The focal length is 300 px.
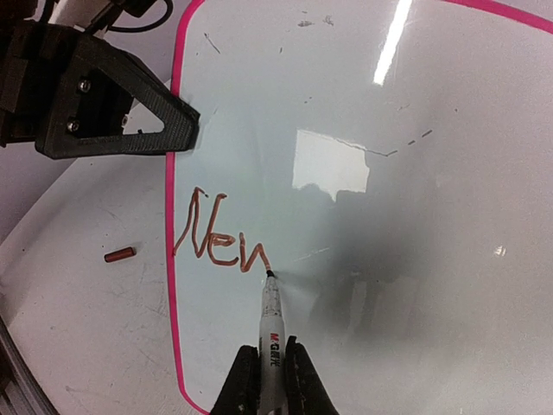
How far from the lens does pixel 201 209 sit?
0.152 meters

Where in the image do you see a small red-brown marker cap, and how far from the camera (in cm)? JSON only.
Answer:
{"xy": [118, 254], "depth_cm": 34.4}

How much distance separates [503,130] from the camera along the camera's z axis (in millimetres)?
92

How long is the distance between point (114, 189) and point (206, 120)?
1.195 feet

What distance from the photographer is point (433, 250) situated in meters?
0.115

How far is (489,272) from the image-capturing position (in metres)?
0.107

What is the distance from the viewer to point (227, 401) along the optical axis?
0.062 metres

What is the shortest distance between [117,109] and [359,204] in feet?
0.482

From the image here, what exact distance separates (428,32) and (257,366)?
135mm

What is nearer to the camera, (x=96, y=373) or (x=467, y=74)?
(x=467, y=74)

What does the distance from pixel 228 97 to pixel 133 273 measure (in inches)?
11.07

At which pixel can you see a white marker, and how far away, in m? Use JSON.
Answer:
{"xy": [271, 321], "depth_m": 0.107}

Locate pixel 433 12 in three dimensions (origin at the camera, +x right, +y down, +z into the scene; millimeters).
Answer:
(66, -79, 90)

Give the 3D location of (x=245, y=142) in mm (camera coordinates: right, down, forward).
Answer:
(-11, -31, 134)

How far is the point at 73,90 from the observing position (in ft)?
0.396

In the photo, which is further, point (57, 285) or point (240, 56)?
point (57, 285)

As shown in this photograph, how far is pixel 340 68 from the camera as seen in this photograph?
11.1 centimetres

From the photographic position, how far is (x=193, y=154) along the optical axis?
145 millimetres

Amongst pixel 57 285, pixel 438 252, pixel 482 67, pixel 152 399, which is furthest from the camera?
pixel 57 285
